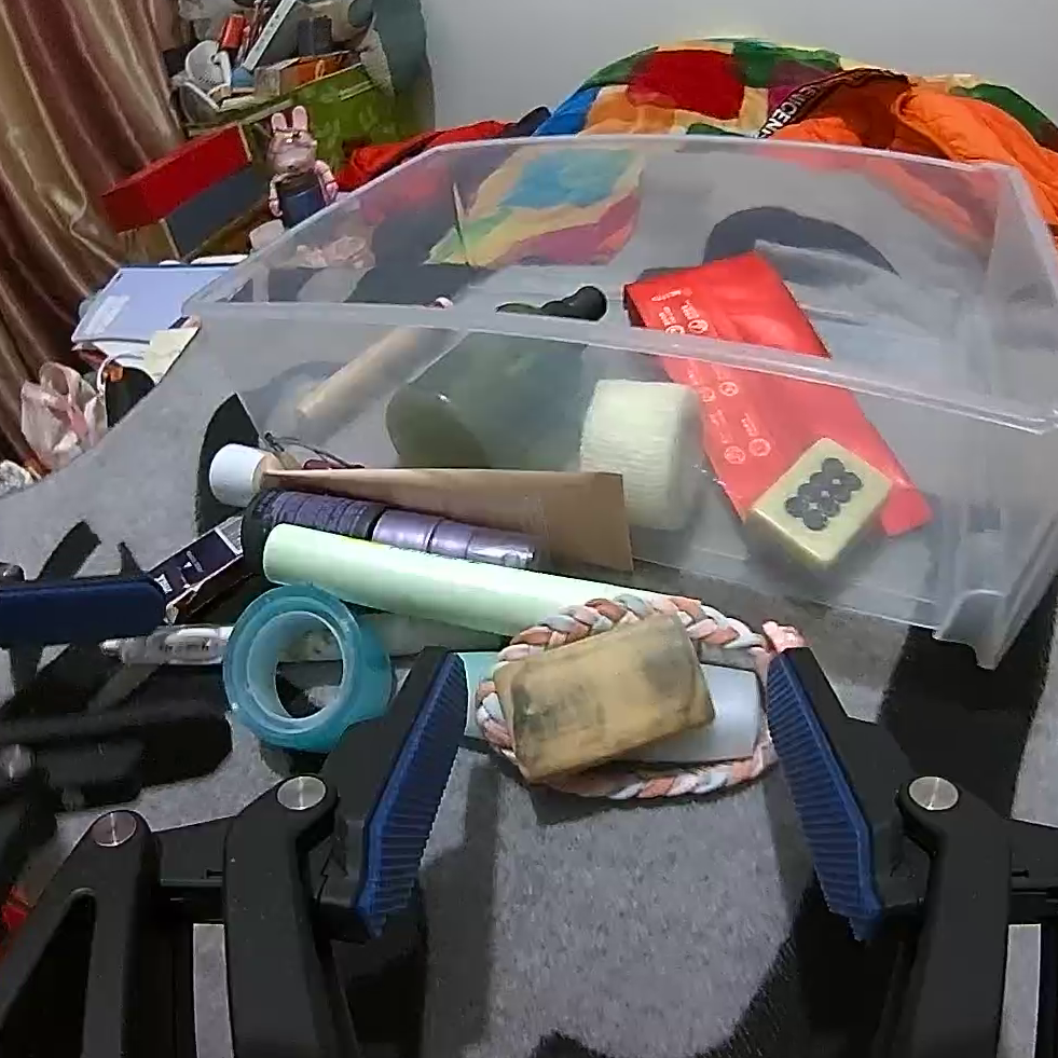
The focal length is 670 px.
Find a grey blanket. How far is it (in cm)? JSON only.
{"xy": [637, 1007], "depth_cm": 9.8}
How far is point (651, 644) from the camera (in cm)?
13.1
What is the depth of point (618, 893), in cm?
11.6
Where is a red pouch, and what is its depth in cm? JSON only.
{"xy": [758, 423], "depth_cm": 12.9}
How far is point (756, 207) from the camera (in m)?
0.245
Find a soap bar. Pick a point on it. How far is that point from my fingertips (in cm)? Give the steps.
Where the fingertips would meet: pixel (614, 684), depth ≈ 12.9 cm
Soap bar: pixel (578, 705), depth ≈ 12.3 cm
Forward = object depth - fingertip depth = 12.3 - 12.9 = -0.6 cm
Right of the fingertips ≈ -0.7 cm
Down from the fingertips ≈ 0.3 cm
Total distance = √(forward² + right² + down²) = √((-0.6)² + (-0.7)² + 0.3²) = 1.0 cm
